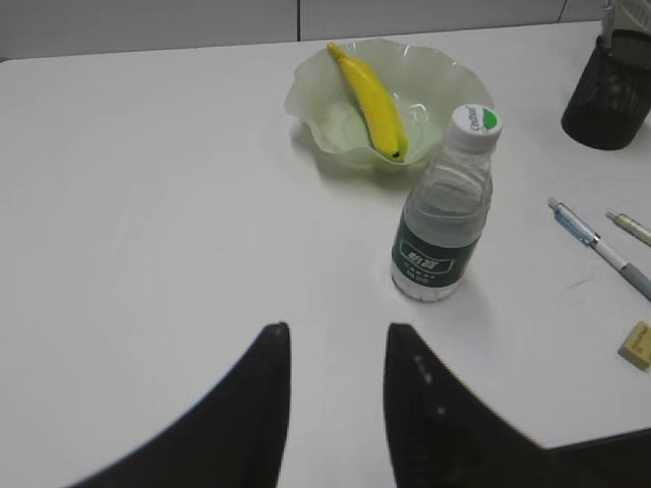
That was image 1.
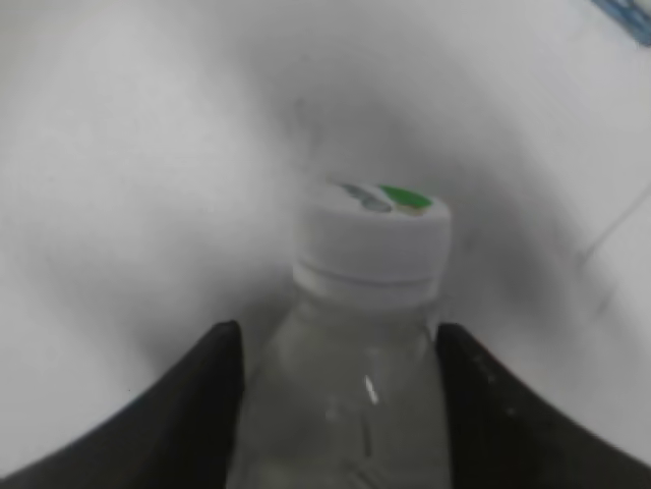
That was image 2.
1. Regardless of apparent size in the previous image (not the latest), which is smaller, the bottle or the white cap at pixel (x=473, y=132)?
white cap
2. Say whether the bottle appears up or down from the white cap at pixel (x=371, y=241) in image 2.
down
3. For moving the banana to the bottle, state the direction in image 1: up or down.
down
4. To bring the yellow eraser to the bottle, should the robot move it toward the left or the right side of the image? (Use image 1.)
left
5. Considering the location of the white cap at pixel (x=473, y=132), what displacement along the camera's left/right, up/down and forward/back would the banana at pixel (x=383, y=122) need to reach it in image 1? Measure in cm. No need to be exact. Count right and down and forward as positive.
[+3, +5, -20]
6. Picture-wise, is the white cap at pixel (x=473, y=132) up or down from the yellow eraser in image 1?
up
